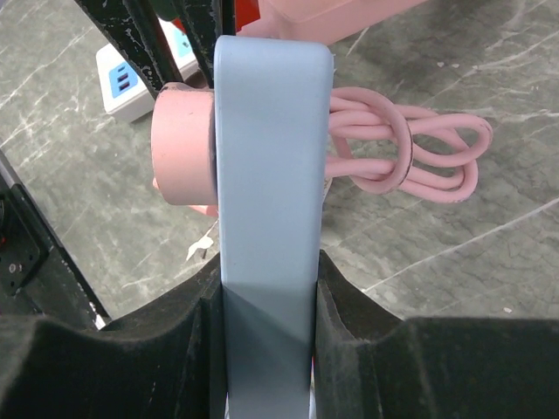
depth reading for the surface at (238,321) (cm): 11
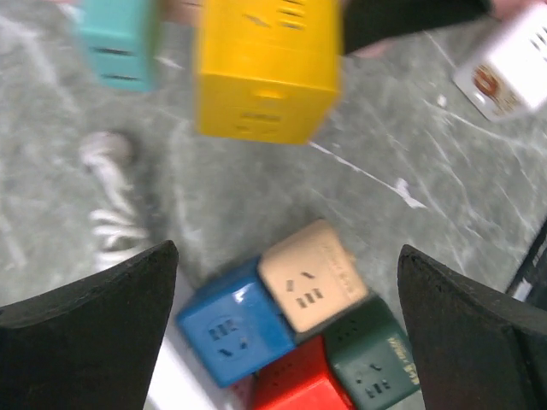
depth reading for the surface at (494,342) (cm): 7
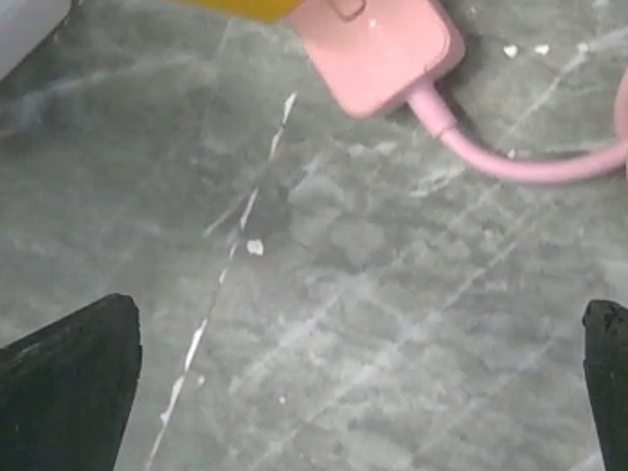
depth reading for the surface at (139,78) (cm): 32
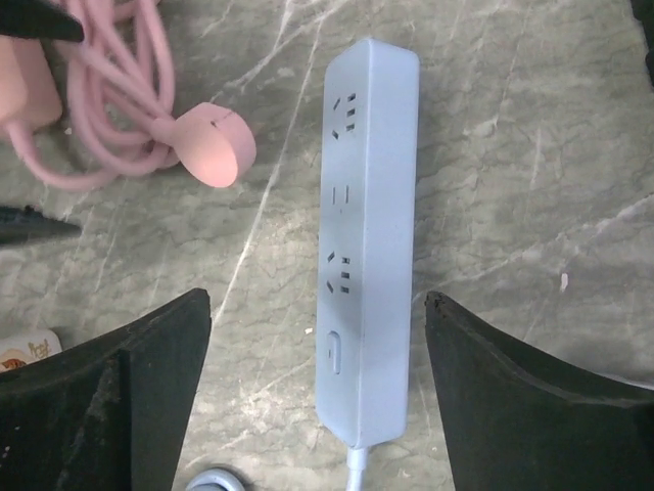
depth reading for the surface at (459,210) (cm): 22
